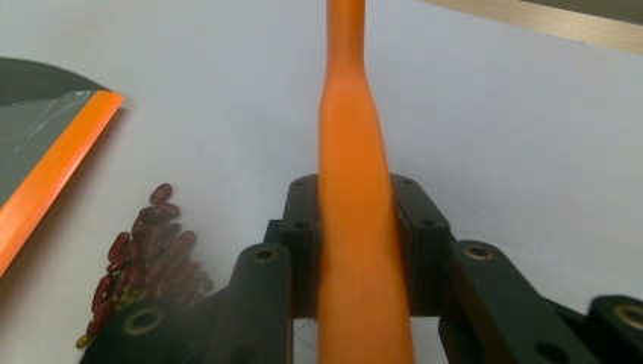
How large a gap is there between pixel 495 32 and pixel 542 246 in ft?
0.675

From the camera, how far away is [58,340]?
0.465 ft

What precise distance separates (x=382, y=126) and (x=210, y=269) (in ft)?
0.445

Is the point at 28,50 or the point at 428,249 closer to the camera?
the point at 428,249

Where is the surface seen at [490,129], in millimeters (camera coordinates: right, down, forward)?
(110, -33, 213)

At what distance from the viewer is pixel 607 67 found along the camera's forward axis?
250 millimetres

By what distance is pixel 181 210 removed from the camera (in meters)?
0.181

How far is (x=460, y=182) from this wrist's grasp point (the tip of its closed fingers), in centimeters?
10.3

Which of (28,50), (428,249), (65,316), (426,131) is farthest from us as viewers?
(28,50)

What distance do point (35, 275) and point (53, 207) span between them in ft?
0.137

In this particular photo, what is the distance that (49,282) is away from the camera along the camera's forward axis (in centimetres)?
15.7

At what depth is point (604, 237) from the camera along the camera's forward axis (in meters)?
0.165

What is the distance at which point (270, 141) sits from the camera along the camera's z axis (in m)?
0.210

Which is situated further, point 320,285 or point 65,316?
point 65,316

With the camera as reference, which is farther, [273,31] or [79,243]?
[273,31]

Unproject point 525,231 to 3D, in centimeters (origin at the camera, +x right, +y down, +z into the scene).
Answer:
(10.5, 2.6, 16.8)

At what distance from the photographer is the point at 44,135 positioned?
0.659 ft

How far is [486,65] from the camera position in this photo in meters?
0.255

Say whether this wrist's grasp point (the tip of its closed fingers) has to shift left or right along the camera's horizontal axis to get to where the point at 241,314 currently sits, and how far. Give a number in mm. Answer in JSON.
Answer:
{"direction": "left", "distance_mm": 22}

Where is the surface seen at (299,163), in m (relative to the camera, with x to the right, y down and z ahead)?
(-0.013, -0.011, 0.199)

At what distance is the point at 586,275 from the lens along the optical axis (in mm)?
153

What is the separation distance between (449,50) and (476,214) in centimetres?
15.7

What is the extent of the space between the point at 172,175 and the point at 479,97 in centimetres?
21.2

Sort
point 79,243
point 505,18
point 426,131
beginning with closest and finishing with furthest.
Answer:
point 79,243 → point 426,131 → point 505,18

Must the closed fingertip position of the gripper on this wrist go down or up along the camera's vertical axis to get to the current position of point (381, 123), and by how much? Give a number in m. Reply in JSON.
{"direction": "up", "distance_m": 0.045}

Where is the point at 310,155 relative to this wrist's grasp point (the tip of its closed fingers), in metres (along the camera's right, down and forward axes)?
(-0.015, -0.022, 0.090)

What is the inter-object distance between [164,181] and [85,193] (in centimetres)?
4.5
